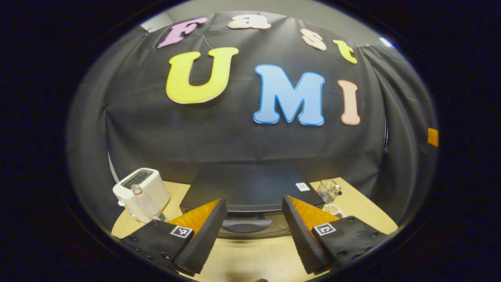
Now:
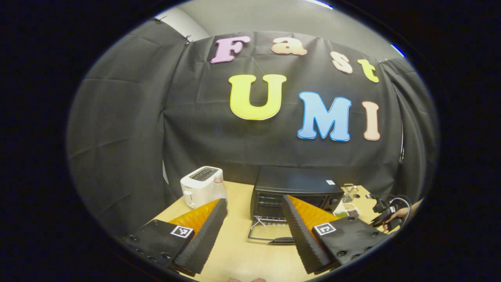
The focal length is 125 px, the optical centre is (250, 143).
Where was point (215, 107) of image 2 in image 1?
[151, 94]
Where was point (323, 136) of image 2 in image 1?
[289, 119]
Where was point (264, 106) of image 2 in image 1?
[206, 84]
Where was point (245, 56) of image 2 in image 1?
[196, 35]
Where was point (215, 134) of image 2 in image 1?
[152, 127]
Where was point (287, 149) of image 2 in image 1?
[240, 139]
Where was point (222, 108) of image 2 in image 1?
[159, 94]
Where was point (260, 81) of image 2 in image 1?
[204, 57]
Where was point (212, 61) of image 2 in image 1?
[159, 46]
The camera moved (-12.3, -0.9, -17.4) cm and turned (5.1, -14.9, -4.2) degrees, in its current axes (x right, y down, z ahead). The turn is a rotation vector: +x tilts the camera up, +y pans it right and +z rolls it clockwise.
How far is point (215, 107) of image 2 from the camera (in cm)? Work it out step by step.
Same point in image 1: (151, 94)
Lens distortion: too large to triangulate
Depth by eye ≈ 74.9 cm
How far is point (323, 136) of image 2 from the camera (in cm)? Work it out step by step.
Same point in image 1: (289, 119)
Lens distortion: too large to triangulate
Depth by eye ≈ 67.0 cm
